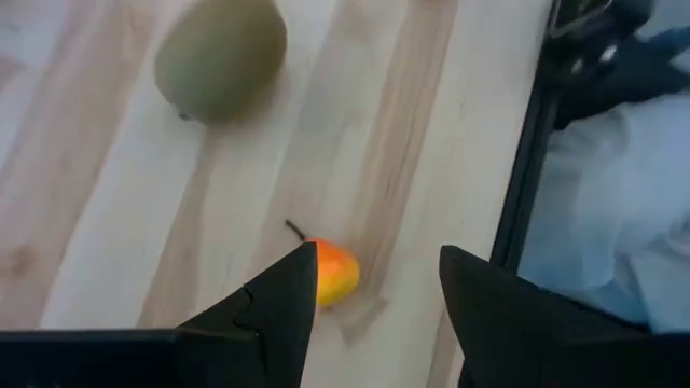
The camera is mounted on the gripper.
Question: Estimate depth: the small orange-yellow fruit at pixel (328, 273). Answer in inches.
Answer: Roughly 7 inches from the viewpoint.

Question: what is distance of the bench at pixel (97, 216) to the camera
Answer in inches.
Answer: Approximately 7 inches.

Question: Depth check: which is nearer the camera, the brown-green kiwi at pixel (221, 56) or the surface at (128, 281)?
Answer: The brown-green kiwi at pixel (221, 56), by the look of it.

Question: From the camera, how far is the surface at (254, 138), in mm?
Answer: It's about 200 millimetres away.

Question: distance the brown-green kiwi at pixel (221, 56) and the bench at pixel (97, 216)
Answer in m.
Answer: Roughly 0.11 metres in a straight line.

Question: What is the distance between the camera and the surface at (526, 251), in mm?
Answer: Around 227 millimetres.

